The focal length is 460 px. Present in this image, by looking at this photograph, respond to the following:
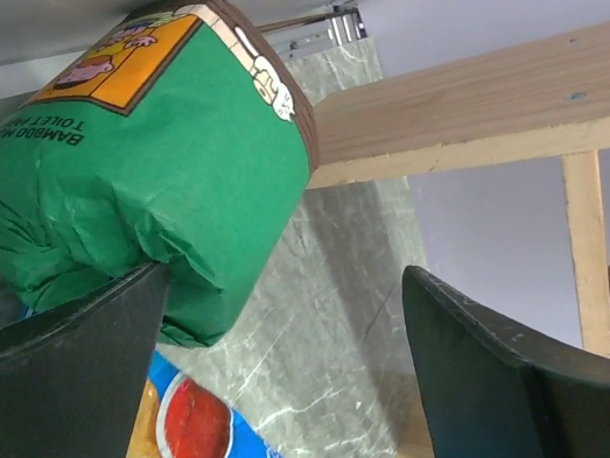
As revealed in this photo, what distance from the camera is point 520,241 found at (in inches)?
22.72

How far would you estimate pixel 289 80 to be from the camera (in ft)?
0.65

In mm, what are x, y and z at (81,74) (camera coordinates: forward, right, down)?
(150, -75, -52)

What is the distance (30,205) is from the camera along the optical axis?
13.0cm

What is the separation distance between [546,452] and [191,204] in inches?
4.47

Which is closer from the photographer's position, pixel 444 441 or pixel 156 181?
pixel 444 441

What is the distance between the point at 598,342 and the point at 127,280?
241 mm

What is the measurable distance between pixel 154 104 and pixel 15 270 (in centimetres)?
7.1

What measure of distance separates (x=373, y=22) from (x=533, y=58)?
280 mm

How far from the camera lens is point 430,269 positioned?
0.67 meters

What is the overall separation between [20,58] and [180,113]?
124mm

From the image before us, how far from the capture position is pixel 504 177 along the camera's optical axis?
1.817ft

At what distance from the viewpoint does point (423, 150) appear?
229mm

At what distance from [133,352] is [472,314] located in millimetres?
87

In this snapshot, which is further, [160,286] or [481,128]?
[481,128]

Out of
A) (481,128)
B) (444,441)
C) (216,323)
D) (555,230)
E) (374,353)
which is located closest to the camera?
(444,441)

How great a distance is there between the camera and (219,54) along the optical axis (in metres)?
0.16

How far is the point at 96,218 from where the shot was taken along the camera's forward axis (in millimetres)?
135

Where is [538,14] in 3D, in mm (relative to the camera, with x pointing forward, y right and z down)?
(457, 237, -218)

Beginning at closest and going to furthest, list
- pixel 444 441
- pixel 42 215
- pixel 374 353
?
pixel 444 441 → pixel 42 215 → pixel 374 353

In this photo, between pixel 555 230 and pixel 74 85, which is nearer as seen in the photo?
pixel 74 85

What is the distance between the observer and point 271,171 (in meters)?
0.18

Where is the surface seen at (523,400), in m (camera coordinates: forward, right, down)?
(0.067, 0.032, 0.025)
